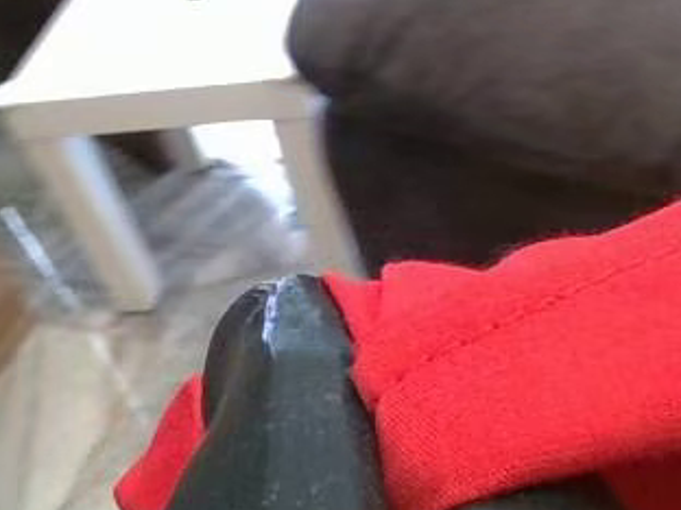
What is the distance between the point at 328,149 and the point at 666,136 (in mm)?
205

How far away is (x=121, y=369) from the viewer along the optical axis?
105.1cm

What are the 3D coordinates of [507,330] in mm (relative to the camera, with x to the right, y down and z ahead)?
(12, 6, 65)

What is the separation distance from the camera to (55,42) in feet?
3.131

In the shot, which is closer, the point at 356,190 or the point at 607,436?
the point at 607,436

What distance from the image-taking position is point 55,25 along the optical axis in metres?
0.983

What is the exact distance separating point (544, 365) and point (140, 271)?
1050 mm

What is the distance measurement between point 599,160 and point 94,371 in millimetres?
768

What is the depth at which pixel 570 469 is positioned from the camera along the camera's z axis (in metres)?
0.059

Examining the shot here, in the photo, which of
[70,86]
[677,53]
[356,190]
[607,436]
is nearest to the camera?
[607,436]

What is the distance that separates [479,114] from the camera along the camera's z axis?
45.1 centimetres

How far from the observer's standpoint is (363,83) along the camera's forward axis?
473 millimetres

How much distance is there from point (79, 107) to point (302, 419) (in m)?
0.870

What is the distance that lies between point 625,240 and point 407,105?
0.406m

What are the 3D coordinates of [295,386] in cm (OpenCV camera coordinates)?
(-0.3, 1.0, 6.5)

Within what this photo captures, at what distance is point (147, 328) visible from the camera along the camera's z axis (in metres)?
1.092

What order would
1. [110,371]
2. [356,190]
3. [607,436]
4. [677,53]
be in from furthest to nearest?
1. [110,371]
2. [356,190]
3. [677,53]
4. [607,436]

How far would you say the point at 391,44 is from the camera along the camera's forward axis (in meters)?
0.455

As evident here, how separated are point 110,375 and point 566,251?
1031 millimetres

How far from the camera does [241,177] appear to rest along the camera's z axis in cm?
125.9

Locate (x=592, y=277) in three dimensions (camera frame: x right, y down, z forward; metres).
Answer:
(0.019, 0.002, 0.066)

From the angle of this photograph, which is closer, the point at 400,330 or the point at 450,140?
the point at 400,330

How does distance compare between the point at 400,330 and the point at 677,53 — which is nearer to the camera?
the point at 400,330
